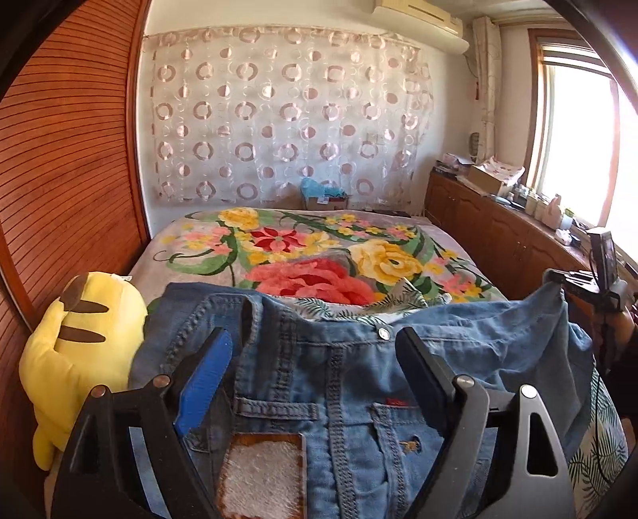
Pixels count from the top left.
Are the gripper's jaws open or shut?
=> Open
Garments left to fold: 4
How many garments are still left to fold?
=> 4 garments
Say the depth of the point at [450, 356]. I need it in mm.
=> around 205 millimetres
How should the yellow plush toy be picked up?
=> Gently, around its soft body
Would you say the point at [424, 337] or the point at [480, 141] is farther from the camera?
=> the point at [480, 141]
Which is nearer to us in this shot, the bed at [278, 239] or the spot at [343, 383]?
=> the spot at [343, 383]
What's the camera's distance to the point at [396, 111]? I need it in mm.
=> around 1551 millimetres
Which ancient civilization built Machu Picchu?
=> The Inca civilization built Machu Picchu.
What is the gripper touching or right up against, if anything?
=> A blue denim garment
